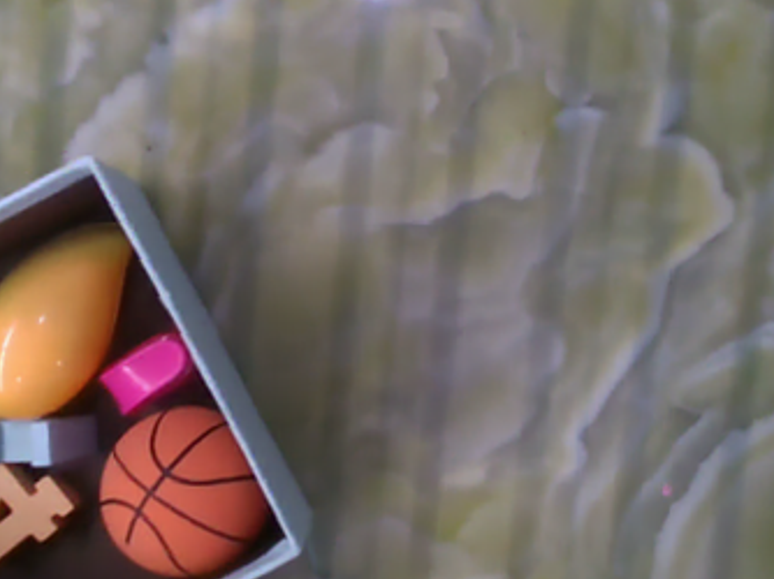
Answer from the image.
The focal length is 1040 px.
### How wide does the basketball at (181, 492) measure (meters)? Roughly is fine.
Approx. 0.05 meters.

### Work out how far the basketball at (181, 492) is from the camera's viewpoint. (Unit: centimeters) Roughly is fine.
Approx. 35 centimeters.

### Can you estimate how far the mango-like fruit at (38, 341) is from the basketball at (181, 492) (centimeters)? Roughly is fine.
Approx. 8 centimeters.

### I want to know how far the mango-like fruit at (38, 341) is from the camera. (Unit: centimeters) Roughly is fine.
Approx. 37 centimeters.

